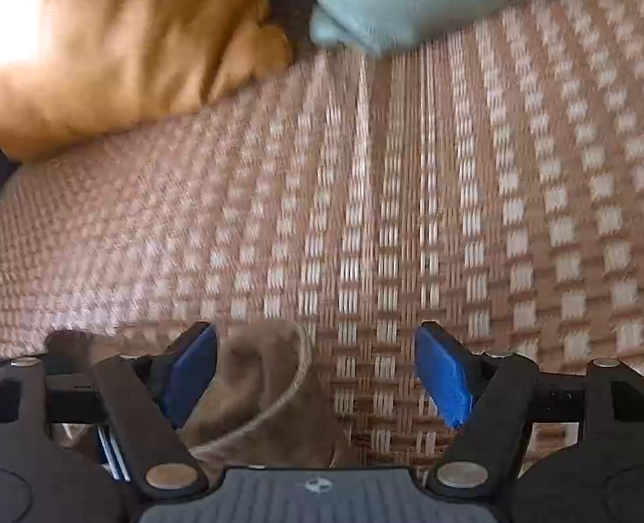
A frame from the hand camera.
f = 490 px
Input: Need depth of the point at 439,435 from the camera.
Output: 136 millimeters
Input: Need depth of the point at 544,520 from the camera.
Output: 49 millimeters
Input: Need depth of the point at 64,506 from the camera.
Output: 49 millimeters
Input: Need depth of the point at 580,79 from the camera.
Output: 153 millimeters
